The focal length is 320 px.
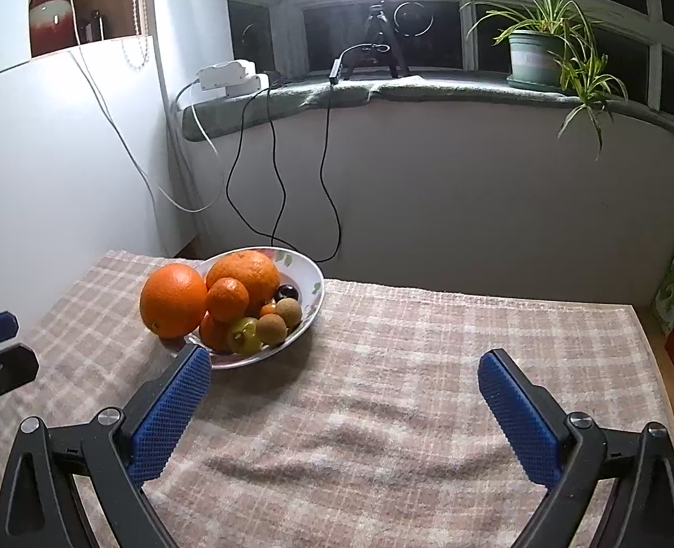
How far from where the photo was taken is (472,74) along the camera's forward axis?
85.2 cm

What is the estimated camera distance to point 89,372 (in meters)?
0.271

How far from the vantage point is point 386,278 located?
685 mm

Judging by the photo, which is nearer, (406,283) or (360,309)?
(360,309)

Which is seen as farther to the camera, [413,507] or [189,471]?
[189,471]

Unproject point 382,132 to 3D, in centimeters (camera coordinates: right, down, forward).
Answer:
(7.7, -23.8, 50.7)

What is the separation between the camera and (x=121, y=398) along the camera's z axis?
246 millimetres

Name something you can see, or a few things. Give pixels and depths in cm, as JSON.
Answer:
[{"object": "bowl", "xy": [310, 314], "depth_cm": 28.4}]

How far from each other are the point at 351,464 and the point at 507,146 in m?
0.508

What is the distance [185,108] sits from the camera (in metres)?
0.575

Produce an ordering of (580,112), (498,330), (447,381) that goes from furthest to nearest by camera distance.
(580,112), (498,330), (447,381)

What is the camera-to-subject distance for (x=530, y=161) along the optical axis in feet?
1.496

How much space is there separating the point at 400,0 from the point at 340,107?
2.739ft

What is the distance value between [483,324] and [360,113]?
0.393 m

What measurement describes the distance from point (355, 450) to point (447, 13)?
4.290ft

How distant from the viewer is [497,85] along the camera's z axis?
1.511 ft

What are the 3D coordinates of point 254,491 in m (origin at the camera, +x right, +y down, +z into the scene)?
(-0.057, 0.152, 0.183)

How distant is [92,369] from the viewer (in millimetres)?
274
